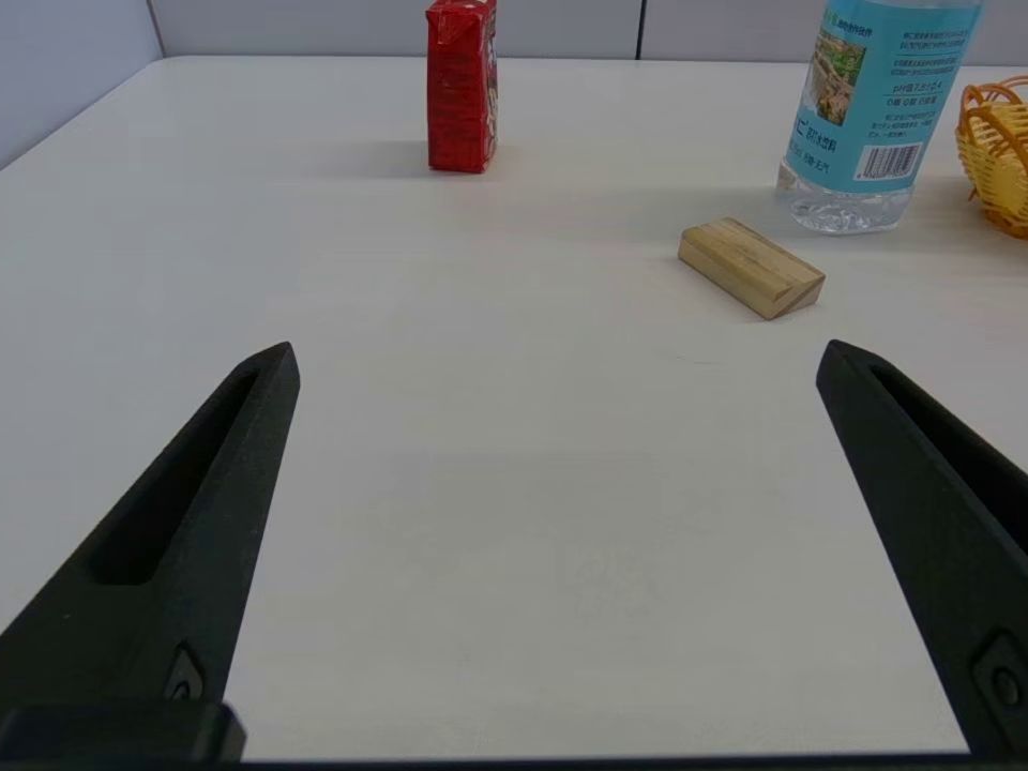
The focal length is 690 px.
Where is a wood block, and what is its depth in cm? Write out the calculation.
Location: (752, 269)
Edges: (685, 230), (809, 305)
Size in pixels = sqrt((809 - 685)^2 + (305 - 230)^2) = 145 px
Actual size ≈ 6.6 cm
Distance = focal length * actual size / size in pixels = 690 * 6.6 / 145 = 31.4 cm
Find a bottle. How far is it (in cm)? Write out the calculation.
Location: (864, 119)
Edges: (803, 88), (935, 126)
Size in pixels = sqrt((935 - 803)^2 + (126 - 88)^2) = 137 px
Actual size ≈ 6.3 cm
Distance = focal length * actual size / size in pixels = 690 * 6.3 / 137 = 31.7 cm
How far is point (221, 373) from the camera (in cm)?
26.9
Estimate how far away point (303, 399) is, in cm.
25.8
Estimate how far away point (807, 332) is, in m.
0.29
